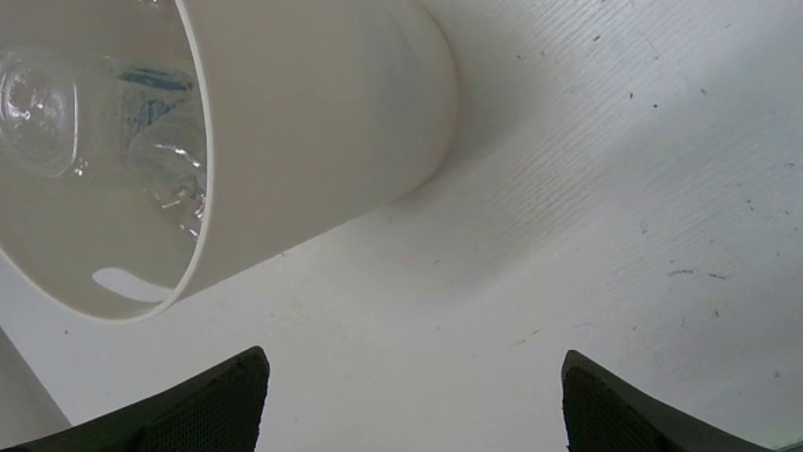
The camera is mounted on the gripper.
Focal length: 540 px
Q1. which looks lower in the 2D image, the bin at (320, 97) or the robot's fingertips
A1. the robot's fingertips

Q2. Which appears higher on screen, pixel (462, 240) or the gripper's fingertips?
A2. pixel (462, 240)

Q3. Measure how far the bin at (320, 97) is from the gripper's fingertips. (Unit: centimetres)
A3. about 14.0 cm

